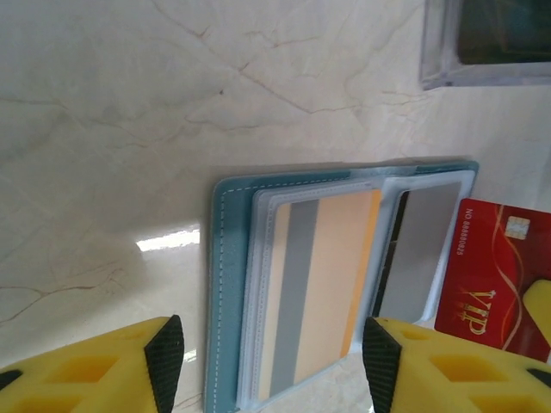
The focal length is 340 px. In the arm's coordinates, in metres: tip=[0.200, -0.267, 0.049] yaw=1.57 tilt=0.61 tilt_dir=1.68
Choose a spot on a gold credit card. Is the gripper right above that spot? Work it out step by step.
Gold credit card: pixel (331, 275)
Spot straight below the gripper: (223, 285)
Offset right in the picture ≈ 0.044 m
Offset up in the picture ≈ -0.010 m (measured in the arm's xy plane; from this camera angle, the point appears above the landing spot)
Picture right, in the arm's axes = (cos(yaw), sin(yaw)) = (cos(1.57), sin(1.57)) = (0.001, 1.000)
Picture up, in the arm's axes = (-sin(yaw), cos(yaw)) = (-1.000, 0.001)
Move = offset right × picture right + offset up × picture up = 0.044 × (0.001, 1.000) + (-0.010) × (-1.000, 0.001) = (0.010, 0.044) m
Goal = tip + move = (0.200, -0.267) + (0.010, 0.044) = (0.210, -0.223) m
Length of the move = √(0.010² + 0.044²) = 0.045 m
Lined up (within 0.02 m)? 0.045 ≥ 0.02, so no
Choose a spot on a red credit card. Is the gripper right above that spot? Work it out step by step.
Red credit card: pixel (491, 280)
Spot straight below the gripper: (223, 285)
Offset right in the picture ≈ 0.140 m
Offset up in the picture ≈ -0.037 m
Picture right, in the arm's axes = (cos(yaw), sin(yaw)) = (cos(1.57), sin(1.57)) = (0.001, 1.000)
Picture up, in the arm's axes = (-sin(yaw), cos(yaw)) = (-1.000, 0.001)
Move = offset right × picture right + offset up × picture up = 0.140 × (0.001, 1.000) + (-0.037) × (-1.000, 0.001) = (0.037, 0.140) m
Goal = tip + move = (0.200, -0.267) + (0.037, 0.140) = (0.237, -0.127) m
Length of the move = √(0.037² + 0.140²) = 0.145 m
Lined up (within 0.02 m)? 0.145 ≥ 0.02, so no
